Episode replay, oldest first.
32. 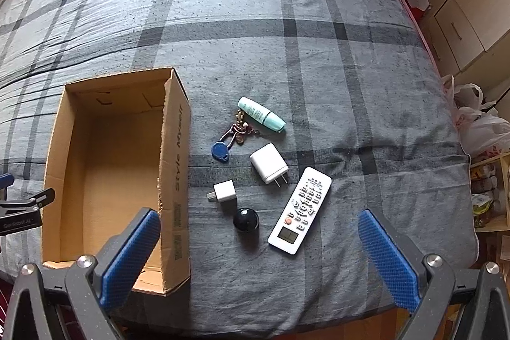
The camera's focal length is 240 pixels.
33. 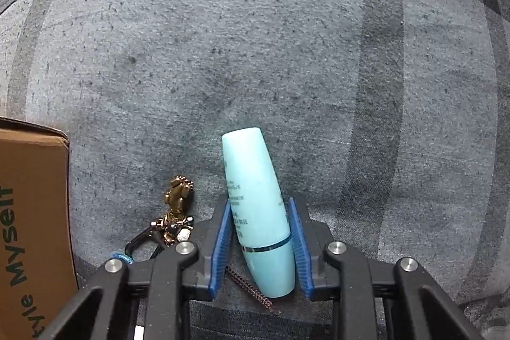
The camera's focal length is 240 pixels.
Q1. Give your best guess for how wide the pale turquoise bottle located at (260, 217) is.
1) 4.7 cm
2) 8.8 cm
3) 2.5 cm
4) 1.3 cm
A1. 3)

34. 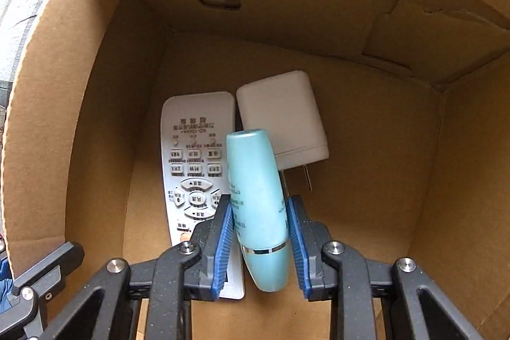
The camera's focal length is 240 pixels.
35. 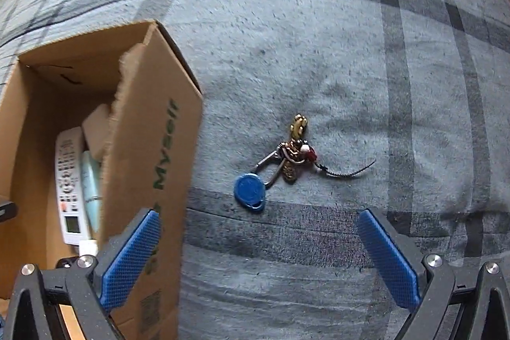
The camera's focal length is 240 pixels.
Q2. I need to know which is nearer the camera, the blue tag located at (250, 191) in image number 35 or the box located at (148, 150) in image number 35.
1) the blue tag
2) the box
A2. 2)

